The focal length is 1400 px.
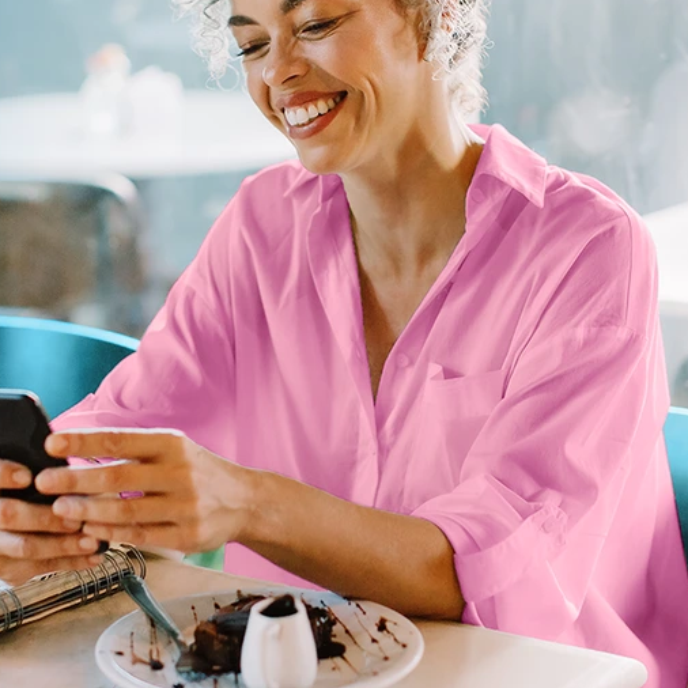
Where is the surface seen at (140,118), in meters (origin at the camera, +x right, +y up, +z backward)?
(-0.40, 0.44, -2.71)

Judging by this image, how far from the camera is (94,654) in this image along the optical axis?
111 cm

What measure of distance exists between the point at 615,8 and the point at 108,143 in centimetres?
105

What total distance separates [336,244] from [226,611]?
552mm

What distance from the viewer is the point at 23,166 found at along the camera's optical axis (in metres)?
2.79

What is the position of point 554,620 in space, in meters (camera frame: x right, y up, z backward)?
(0.20, -0.26, -1.33)

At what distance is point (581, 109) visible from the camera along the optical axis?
2244 mm

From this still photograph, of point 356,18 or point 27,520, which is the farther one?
point 356,18

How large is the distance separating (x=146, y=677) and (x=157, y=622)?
0.30 feet

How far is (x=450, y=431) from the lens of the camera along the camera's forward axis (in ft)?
4.72

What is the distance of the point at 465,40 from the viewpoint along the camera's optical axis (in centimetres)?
156

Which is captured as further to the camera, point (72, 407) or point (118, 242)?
point (118, 242)

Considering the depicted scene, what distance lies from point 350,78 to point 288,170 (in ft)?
0.87

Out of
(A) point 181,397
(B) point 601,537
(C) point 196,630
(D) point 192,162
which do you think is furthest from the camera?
(D) point 192,162

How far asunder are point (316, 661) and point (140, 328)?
6.14 feet

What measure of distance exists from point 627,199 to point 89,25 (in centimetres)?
114

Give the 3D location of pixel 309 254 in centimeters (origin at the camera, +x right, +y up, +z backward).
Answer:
(-4, 10, -159)

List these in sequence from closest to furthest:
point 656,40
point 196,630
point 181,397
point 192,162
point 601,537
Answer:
1. point 196,630
2. point 601,537
3. point 181,397
4. point 656,40
5. point 192,162

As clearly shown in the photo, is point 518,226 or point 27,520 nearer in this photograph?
point 27,520

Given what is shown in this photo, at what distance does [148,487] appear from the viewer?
3.69ft

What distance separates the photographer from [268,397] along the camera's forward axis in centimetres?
160

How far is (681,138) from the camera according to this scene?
7.12 feet

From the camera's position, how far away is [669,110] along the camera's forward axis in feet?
7.12
